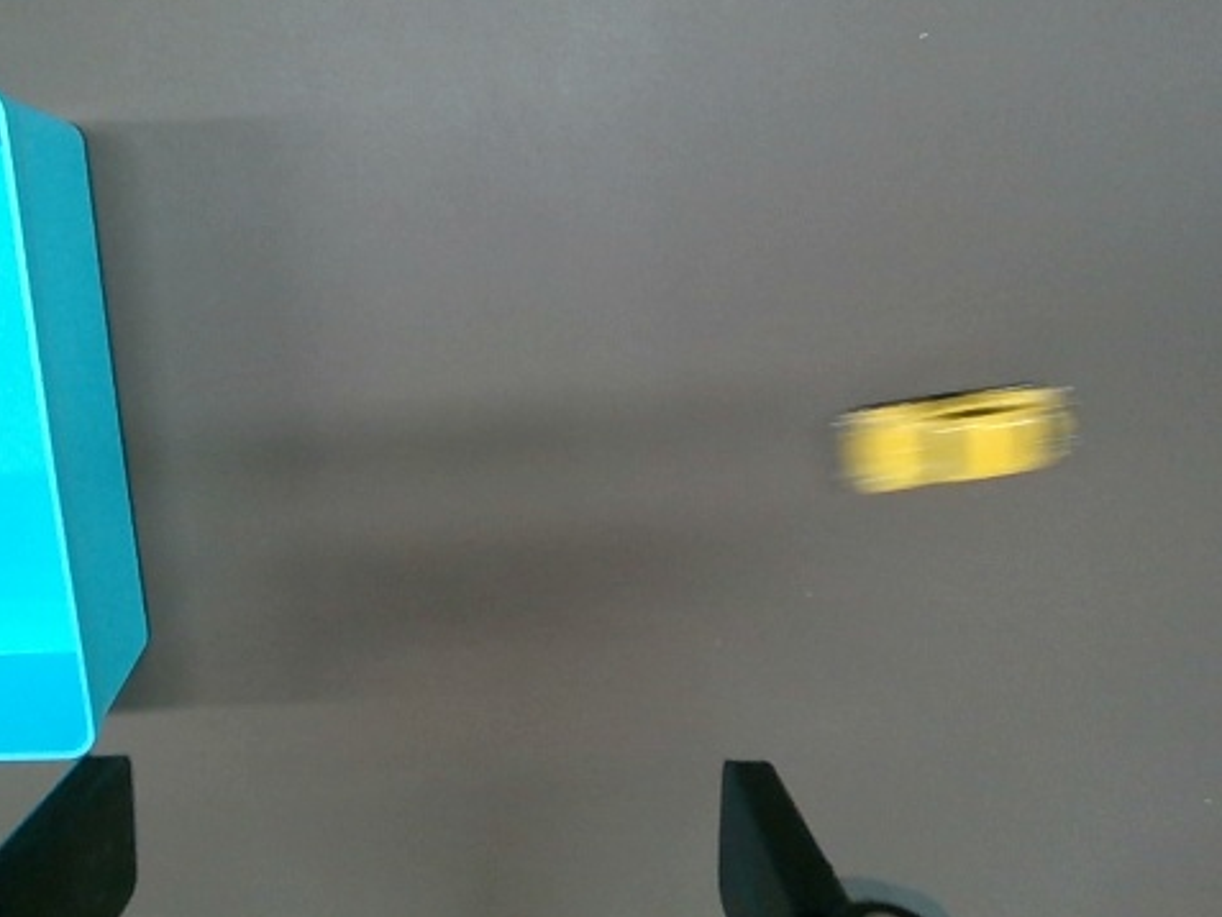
Along whichever side is longest, how long is the yellow beetle car? Roughly is fine.
approx. 13 cm
is the yellow beetle car thinner than 2 cm across
Answer yes or no.
no
What's the spatial distance between the turquoise tray near (103, 441) and the yellow beetle car near (959, 436)? Roughly is fine.
approx. 46 cm
Estimate how far from the lens the yellow beetle car is. Roughly is fine.
approx. 54 cm
